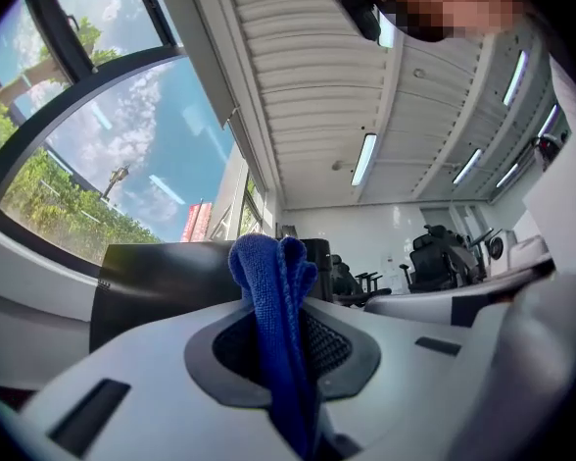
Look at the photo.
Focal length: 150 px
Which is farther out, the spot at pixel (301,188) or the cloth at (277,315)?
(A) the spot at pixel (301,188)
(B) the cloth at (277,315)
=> (A) the spot at pixel (301,188)
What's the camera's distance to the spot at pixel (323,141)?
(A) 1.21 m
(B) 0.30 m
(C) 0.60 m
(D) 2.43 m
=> (D) 2.43 m
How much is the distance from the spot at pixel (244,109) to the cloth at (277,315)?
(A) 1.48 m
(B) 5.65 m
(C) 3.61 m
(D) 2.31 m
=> (D) 2.31 m
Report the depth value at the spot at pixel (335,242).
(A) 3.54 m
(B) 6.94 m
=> (A) 3.54 m
